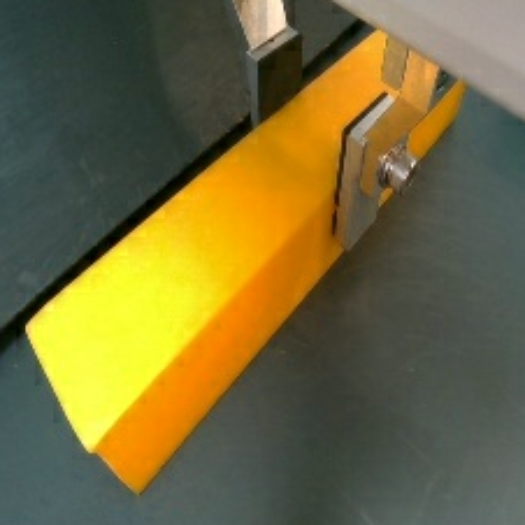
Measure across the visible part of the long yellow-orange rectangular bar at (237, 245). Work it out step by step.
Actual size ~ 5.3 cm
Edges: (178, 195), (300, 299)
Size in the image = sqrt((300 - 178)**2 + (299 - 195)**2) = 160 px
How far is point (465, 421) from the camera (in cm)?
11.9
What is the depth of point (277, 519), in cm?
10.8
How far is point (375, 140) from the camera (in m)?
0.105
